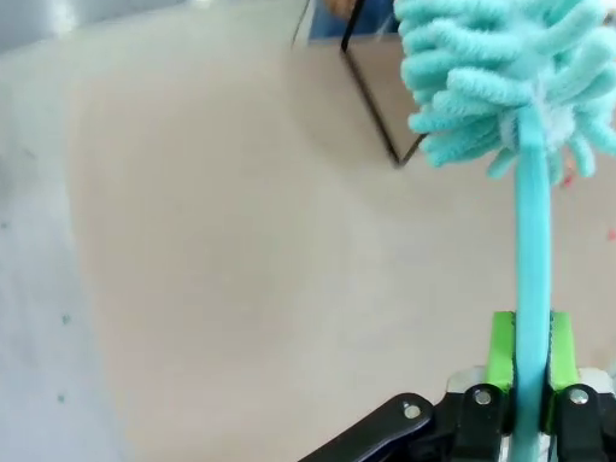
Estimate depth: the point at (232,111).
56.1 centimetres
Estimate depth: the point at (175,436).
37.3 centimetres
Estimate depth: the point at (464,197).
63.8 centimetres
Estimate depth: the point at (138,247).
44.2 centimetres
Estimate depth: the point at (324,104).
62.1 centimetres
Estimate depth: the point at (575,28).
10.3 centimetres
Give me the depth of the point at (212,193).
50.0 centimetres
